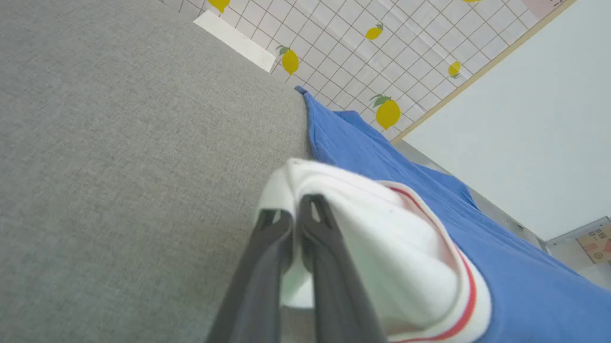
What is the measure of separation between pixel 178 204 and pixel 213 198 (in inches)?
0.89

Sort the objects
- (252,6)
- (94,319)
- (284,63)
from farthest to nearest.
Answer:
(284,63)
(252,6)
(94,319)

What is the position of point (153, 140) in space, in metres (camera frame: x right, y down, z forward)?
(-0.100, -0.021, 0.184)

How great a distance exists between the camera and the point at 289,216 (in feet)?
0.280

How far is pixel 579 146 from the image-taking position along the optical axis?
1.130 meters

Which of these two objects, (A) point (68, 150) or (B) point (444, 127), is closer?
(A) point (68, 150)

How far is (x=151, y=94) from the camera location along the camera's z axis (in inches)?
8.06

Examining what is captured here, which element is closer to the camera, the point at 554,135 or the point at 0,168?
the point at 0,168

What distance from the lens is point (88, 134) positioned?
0.161 m

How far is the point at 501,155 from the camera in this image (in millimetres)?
1200

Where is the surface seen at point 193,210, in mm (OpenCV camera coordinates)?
(-68, 23, 173)

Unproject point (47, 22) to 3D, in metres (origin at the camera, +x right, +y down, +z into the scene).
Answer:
(-0.188, -0.109, 0.190)

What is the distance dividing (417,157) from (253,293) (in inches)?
48.00

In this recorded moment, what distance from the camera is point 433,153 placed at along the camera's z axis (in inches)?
48.29

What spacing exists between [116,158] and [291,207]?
0.432ft

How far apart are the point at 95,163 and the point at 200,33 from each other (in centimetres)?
20.3

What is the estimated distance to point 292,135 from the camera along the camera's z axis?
0.910 feet

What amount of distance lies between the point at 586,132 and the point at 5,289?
1.518 m

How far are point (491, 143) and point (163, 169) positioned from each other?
1280mm

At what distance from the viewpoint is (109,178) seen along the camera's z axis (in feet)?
0.508

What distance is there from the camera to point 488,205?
53.78 inches

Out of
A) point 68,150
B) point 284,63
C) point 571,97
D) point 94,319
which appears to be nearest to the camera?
point 94,319

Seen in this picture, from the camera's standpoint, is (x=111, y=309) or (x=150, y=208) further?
(x=150, y=208)
